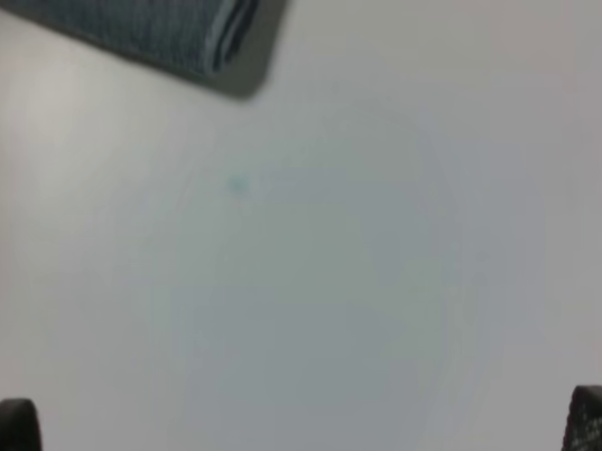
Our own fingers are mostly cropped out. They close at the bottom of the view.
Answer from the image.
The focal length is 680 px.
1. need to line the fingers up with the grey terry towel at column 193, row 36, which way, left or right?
Left.
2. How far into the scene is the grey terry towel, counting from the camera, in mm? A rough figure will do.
Approximately 310 mm.
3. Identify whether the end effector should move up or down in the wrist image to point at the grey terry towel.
Up.
